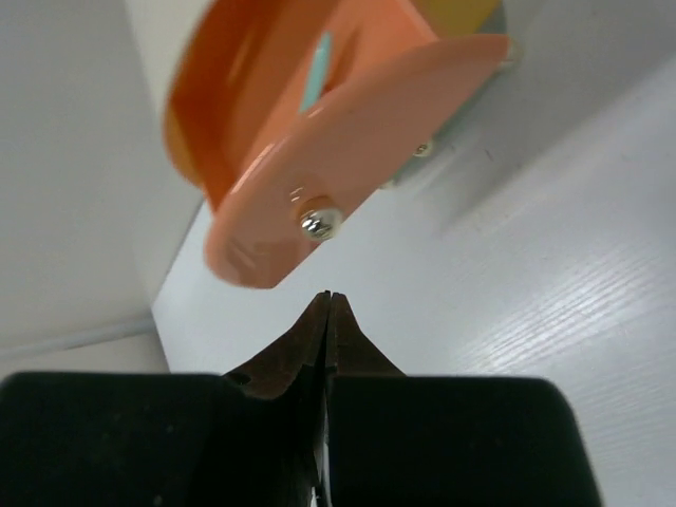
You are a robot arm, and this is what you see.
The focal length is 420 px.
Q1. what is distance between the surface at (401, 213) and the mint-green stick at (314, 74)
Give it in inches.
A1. around 8.7 inches

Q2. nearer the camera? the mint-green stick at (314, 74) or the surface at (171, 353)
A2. the mint-green stick at (314, 74)

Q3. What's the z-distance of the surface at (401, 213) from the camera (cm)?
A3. around 43.1 centimeters

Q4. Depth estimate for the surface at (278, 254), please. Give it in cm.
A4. around 24.4 centimeters

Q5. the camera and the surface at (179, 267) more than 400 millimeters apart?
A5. yes

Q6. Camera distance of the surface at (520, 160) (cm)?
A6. around 34.0 centimeters

